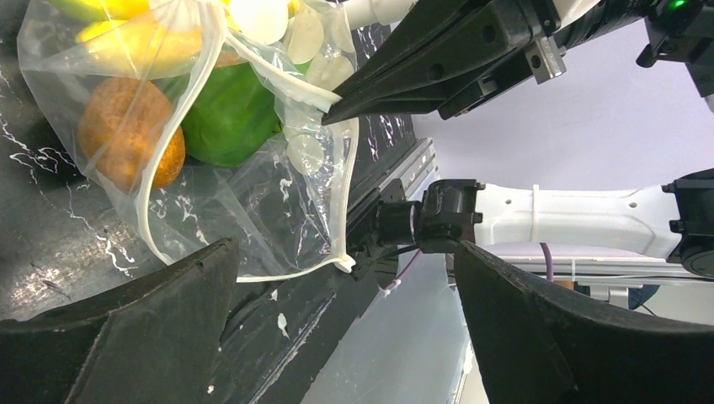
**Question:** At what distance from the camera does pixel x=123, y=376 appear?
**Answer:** 7.6 centimetres

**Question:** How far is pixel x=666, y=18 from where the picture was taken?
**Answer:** 20.1 centimetres

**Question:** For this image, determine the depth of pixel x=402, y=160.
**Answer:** 64.3 centimetres

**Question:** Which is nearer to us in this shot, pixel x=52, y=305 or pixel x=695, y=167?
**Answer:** Pixel x=52, y=305

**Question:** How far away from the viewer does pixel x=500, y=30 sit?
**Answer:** 15.8 centimetres

